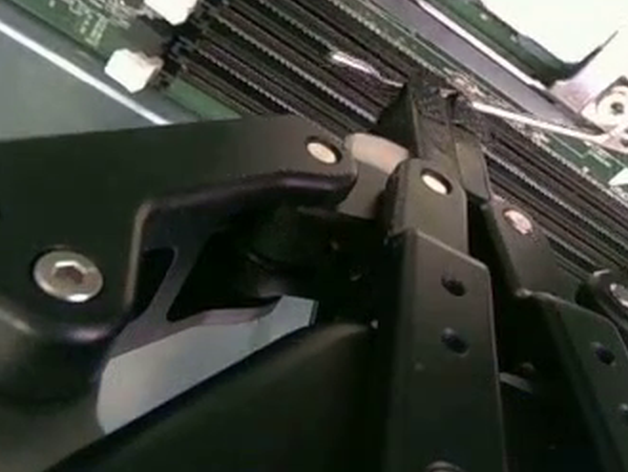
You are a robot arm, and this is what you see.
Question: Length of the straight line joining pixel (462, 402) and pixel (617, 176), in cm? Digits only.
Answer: 13

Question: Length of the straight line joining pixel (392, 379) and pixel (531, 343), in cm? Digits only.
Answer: 3

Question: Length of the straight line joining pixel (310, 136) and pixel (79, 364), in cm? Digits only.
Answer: 5

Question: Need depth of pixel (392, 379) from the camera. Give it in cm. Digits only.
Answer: 7

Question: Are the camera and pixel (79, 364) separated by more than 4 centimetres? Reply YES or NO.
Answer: YES

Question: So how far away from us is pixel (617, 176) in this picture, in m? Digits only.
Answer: 0.18

